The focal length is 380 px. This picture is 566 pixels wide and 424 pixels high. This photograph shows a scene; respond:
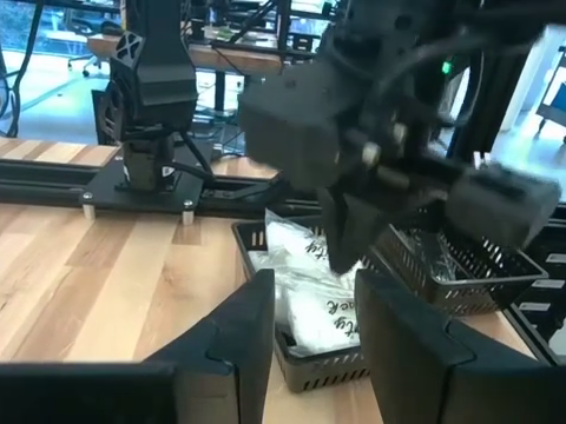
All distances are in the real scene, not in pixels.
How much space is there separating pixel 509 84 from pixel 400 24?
0.941 ft

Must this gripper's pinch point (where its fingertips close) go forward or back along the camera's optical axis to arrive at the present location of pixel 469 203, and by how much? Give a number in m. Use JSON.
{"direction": "forward", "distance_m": 0.047}

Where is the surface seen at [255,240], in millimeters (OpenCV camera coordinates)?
(-25, 26, 342)

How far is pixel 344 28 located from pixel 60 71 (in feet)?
14.976

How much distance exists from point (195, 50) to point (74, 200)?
126.8cm

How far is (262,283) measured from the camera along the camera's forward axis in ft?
0.298

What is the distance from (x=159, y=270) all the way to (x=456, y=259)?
0.307m

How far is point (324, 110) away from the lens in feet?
0.475

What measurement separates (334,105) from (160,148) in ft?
1.005

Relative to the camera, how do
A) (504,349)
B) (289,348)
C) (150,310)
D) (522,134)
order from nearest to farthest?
(504,349) → (289,348) → (150,310) → (522,134)

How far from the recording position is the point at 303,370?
22.9cm

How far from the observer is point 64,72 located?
387.1 cm

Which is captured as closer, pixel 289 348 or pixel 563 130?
pixel 289 348

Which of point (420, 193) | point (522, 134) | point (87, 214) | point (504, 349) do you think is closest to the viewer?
point (504, 349)

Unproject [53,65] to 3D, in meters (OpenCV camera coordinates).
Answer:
(-2.347, -1.502, 3.904)

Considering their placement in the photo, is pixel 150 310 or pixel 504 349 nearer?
pixel 504 349

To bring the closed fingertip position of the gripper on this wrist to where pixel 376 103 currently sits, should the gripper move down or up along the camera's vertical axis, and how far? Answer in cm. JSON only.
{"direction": "up", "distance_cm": 6.2}

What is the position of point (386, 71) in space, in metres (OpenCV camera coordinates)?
(0.043, -0.059, 0.160)

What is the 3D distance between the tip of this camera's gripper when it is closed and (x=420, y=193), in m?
0.106

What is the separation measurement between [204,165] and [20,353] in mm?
281

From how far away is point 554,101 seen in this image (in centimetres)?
380.7

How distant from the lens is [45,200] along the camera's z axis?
426mm

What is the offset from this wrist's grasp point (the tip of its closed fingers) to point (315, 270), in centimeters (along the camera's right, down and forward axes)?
(1.3, 2.4, 17.9)

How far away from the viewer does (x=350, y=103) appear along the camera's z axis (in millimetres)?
146

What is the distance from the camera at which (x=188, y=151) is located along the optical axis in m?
0.518

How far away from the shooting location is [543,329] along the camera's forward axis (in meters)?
0.547
